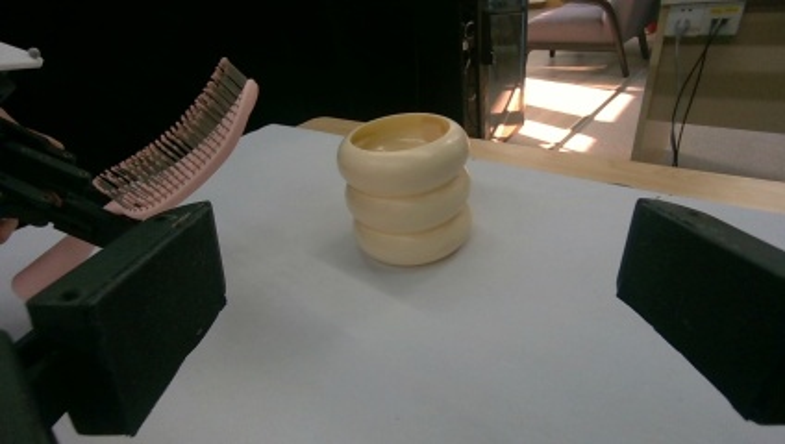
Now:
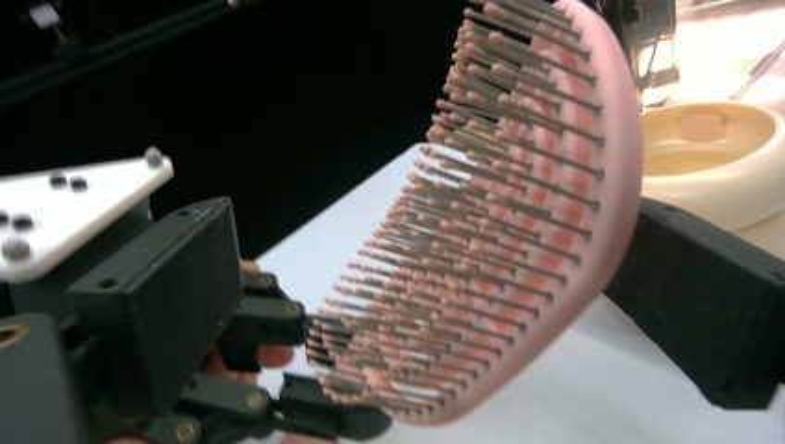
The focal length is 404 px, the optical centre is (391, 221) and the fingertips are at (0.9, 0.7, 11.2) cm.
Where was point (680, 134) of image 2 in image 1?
[421, 134]
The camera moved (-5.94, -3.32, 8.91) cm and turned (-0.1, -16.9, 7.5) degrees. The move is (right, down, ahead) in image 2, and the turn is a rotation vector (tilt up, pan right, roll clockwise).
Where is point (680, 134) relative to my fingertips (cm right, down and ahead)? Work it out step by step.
Same point in image 1: (421, 134)
Lens distortion: small
Without the rotation = (421, 134) rotated by (0.1, 16.9, -7.5) degrees = (534, 116)
Disparity in x = 534 - 680 = -146 px
Pixels from centre = 534 - 391 = 143 px
Depth = (focal length * move right - pixels from centre * move ahead) / disparity = (404 * (-5.94) - 143 * 8.91) / (-146) = (-2399.76 - 1274.13) / (-146) = -3673.89 / (-146) = 25.2 cm
Right of the camera: about 18.2 cm
Down from the camera: about -5.5 cm
Offset = (right, down, depth) - fingertips = (18.2, -5.5, 25.2) - (0.9, 0.7, 11.2) = (17.3, -6.2, 14.0) cm
Is that point where the fingertips would close? no
